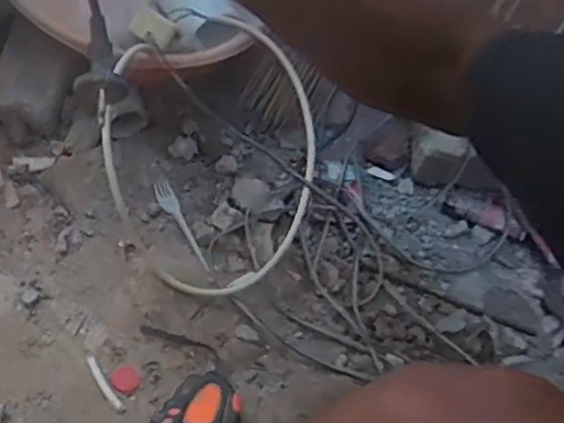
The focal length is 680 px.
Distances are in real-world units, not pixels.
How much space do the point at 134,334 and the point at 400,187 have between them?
1.444 ft

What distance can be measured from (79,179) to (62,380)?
28.6 cm

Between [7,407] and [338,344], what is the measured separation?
0.380 meters

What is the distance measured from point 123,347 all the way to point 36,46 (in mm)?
413

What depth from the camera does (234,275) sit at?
855 mm

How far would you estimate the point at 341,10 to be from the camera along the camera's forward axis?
17.57 inches

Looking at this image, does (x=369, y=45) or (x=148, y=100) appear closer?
(x=369, y=45)

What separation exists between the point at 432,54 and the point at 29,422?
0.521 meters

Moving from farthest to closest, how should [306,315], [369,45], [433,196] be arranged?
1. [433,196]
2. [306,315]
3. [369,45]

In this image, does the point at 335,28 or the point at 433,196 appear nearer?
the point at 335,28

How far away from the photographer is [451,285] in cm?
90.1

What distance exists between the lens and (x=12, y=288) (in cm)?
76.9

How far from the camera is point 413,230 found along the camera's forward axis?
3.117 ft

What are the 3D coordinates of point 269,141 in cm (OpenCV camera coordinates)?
(-2.1, -10.2, 102.1)

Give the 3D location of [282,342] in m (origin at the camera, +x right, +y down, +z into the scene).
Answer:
(-0.001, 0.153, 0.799)

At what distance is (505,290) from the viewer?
911 mm

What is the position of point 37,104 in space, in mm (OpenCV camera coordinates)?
(-340, -151, 917)

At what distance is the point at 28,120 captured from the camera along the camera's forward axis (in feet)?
3.045

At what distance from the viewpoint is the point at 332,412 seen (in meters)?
0.277

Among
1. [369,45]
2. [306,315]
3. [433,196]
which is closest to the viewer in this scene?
[369,45]

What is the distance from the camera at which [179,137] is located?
98.4 cm

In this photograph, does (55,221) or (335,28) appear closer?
(335,28)

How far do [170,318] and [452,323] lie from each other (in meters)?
0.334
